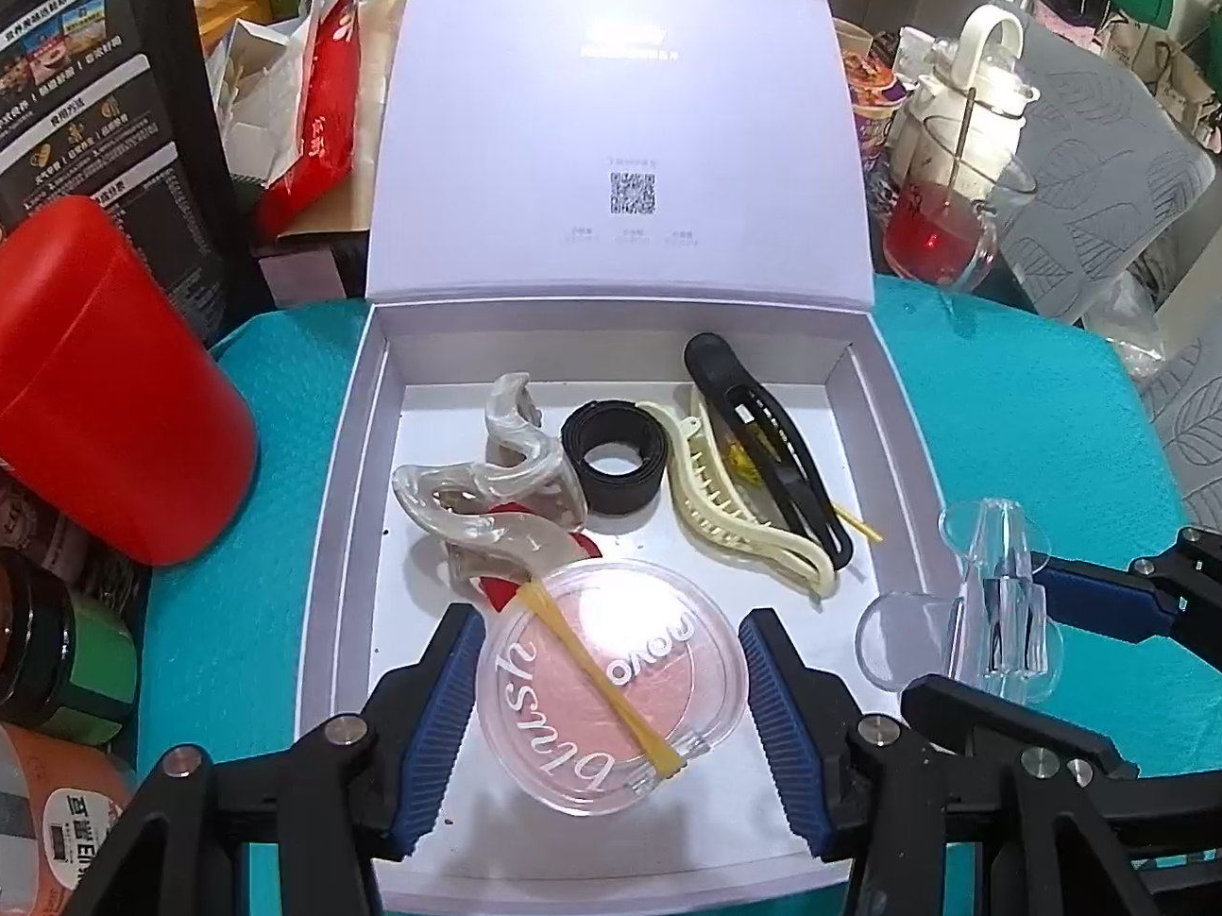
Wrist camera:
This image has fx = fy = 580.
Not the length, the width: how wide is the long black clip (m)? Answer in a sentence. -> The long black clip has a width of 0.023 m.
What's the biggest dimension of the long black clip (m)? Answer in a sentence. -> The estimated length of the long black clip is 0.115 m.
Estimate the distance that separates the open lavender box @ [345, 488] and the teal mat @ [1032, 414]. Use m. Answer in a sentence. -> The distance of the open lavender box from the teal mat is about 0.370 m.
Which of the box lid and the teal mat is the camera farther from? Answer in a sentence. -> Out of the box lid and the teal mat, the one further from the camera is the teal mat.
